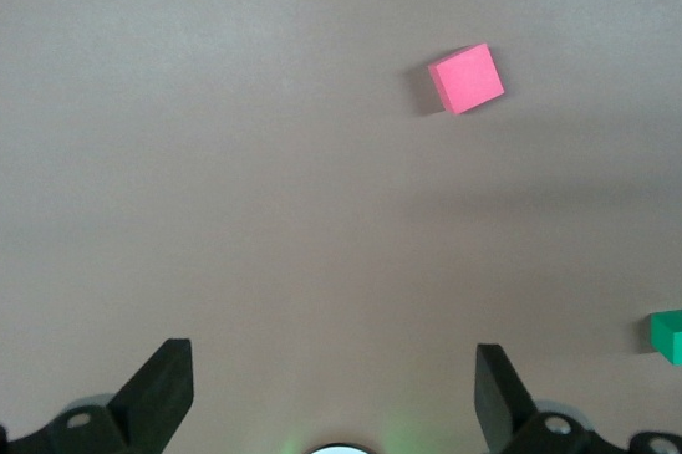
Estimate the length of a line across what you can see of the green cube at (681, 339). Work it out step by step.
Real size ~ 7.3 cm
Edge pixels: (681, 310), (681, 365)
Apparent size = 365 - 310 = 55 px
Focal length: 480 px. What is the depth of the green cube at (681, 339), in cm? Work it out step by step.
Distance from the camera = focal length * real size / apparent size = 480 * 7.3 / 55 = 63.7 cm
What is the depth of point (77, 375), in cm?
67.7
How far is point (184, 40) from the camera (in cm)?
57.0
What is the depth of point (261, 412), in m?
0.69
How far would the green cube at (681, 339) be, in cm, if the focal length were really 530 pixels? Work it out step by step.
Distance from the camera = focal length * real size / apparent size = 530 * 7.3 / 55 = 70.3 cm
